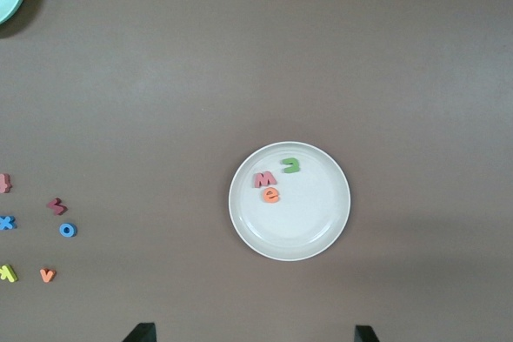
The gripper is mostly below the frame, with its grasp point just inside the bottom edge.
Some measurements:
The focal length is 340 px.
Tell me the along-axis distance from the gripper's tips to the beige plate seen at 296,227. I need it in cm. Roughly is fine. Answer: 41 cm
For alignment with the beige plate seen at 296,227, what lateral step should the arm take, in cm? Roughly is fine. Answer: right: 4 cm
